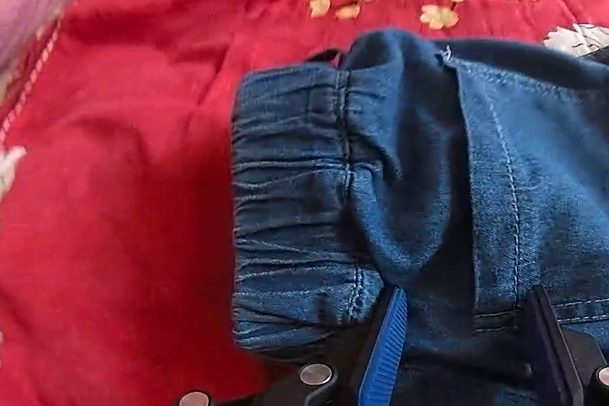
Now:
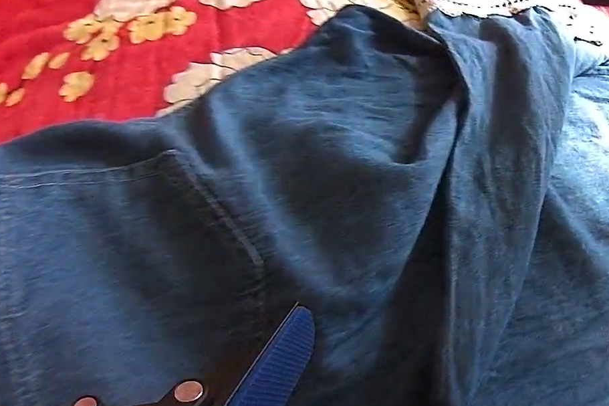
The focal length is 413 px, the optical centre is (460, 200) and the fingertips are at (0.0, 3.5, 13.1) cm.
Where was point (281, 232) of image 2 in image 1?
out of view
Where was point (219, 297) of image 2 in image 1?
out of view
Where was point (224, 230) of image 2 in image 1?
out of view
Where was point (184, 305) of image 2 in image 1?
out of view
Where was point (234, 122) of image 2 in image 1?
out of view
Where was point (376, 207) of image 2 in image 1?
out of view
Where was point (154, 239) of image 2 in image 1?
out of view
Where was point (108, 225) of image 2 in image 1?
[567, 131]
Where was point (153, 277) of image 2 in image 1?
out of view
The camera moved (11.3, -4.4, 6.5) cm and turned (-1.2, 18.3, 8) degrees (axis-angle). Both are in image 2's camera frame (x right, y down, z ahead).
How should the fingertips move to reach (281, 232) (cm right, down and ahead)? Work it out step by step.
Same point in image 1: out of view, so can't triangulate
Depth by eye ≈ 12.5 cm
Right of the camera ≈ -5.8 cm
Down from the camera ≈ 1.0 cm
From the fingertips = (right, down, depth) − fingertips = (-5.8, 1.0, 12.5) − (0.0, 3.5, 13.1) = (-5.8, -2.5, -0.6) cm
Between the fingers? no
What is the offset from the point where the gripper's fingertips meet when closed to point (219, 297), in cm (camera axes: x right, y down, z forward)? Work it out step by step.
Same point in image 1: out of view, so can't triangulate
Depth by eye ≈ 11.7 cm
Right of the camera ≈ -8.0 cm
Down from the camera ≈ 3.2 cm
From the fingertips = (right, down, depth) − fingertips = (-8.0, 3.2, 11.7) − (0.0, 3.5, 13.1) = (-8.0, -0.3, -1.4) cm
Between the fingers? no
